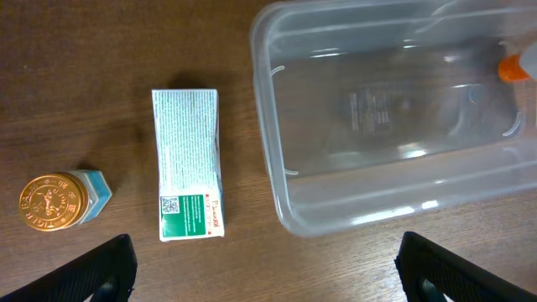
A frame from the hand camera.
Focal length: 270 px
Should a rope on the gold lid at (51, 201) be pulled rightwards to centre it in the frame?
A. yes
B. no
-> A.
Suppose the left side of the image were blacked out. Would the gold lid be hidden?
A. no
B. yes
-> B.
